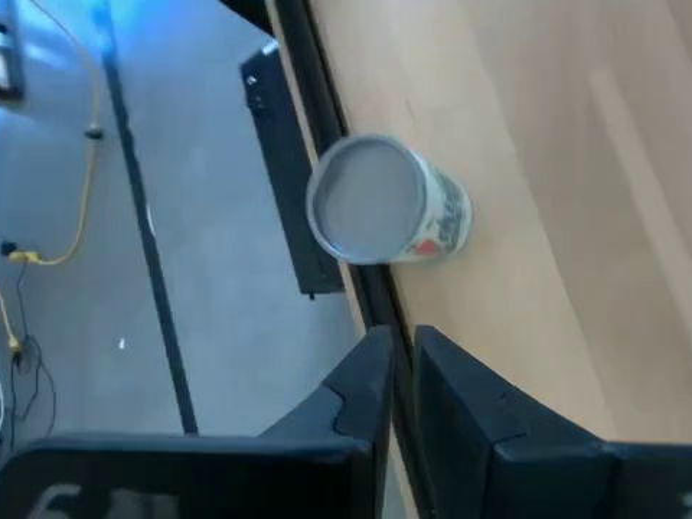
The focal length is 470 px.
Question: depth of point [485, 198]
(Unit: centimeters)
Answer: Approximately 27.8 centimeters.

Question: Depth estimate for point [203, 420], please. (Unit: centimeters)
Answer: Approximately 158.2 centimeters.

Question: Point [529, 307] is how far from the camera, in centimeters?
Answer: Maybe 26.3 centimeters.

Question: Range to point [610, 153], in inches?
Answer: It's about 9.6 inches away.

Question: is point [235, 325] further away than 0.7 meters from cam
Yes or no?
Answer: yes

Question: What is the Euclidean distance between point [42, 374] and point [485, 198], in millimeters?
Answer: roughly 2383 millimeters

